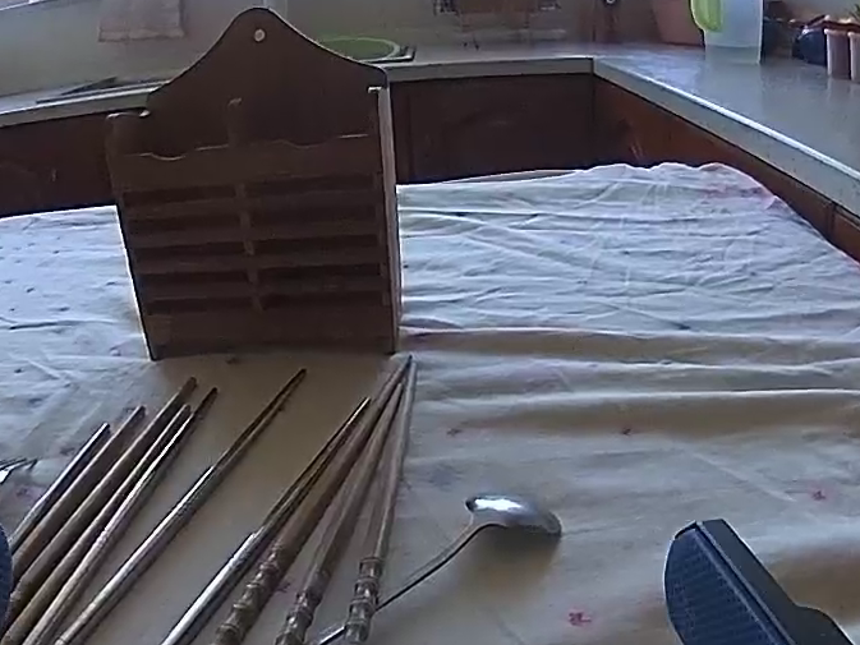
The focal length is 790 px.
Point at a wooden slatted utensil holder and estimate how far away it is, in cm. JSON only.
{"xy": [256, 169], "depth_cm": 39.1}
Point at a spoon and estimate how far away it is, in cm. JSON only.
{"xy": [497, 514], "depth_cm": 26.8}
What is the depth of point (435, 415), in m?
0.35
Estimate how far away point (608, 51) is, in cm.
143.8
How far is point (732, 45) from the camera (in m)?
1.21
